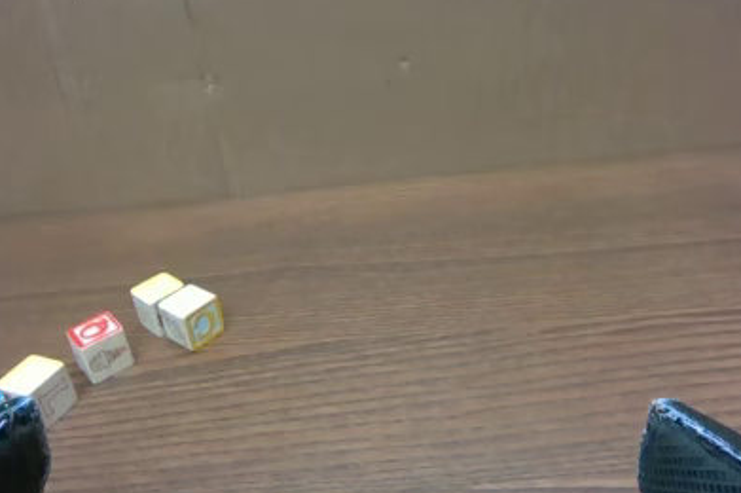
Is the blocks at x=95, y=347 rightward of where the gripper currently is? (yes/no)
no
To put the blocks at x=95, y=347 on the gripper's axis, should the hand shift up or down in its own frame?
Down.
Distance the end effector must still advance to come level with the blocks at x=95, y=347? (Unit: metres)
Approx. 0.250 metres.
